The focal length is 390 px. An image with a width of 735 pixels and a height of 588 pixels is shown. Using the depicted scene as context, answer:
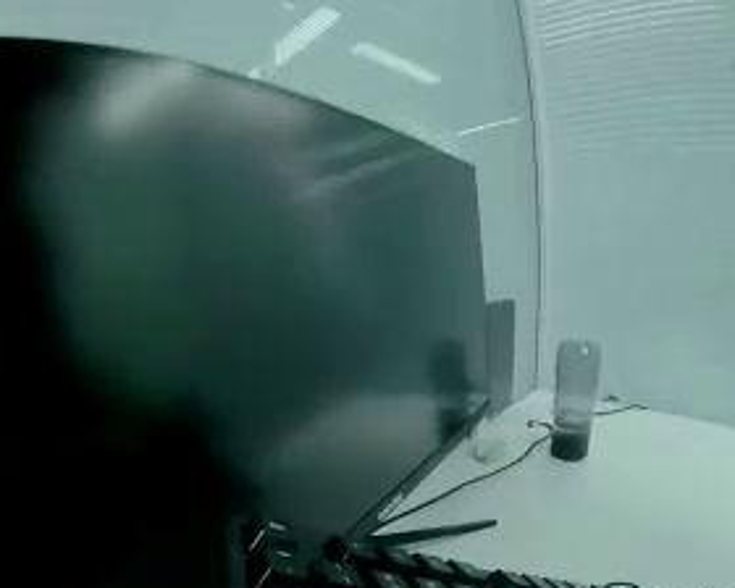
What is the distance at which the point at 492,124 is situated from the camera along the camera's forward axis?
0.847m

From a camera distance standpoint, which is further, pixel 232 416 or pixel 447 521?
pixel 447 521

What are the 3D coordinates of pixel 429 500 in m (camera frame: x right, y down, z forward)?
(0.092, 0.292, 0.513)

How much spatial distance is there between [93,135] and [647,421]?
972 mm

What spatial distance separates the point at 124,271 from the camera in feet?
0.597

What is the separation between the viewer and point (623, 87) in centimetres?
83.7

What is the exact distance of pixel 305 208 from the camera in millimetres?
292

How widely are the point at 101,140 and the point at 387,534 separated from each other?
1.510ft

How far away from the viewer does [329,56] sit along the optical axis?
21.60 inches

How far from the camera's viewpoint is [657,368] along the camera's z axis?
2.673 ft

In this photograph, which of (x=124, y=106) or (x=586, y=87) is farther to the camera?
(x=586, y=87)

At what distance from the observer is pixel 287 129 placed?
0.929 ft

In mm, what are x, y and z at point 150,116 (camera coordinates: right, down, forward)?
(-112, -100, 200)

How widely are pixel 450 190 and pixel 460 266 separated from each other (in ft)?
0.314

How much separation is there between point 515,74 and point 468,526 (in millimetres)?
991

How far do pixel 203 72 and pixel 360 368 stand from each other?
23.9cm

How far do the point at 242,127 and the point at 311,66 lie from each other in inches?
13.37

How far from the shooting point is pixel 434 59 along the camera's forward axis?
0.712 meters

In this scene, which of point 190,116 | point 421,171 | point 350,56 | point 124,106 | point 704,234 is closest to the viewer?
point 124,106

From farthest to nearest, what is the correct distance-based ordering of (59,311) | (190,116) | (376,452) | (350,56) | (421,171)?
(350,56) > (421,171) > (376,452) > (190,116) > (59,311)

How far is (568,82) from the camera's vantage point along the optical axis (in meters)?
0.929

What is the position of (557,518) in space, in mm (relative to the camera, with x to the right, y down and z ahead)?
(265, 289, 447)
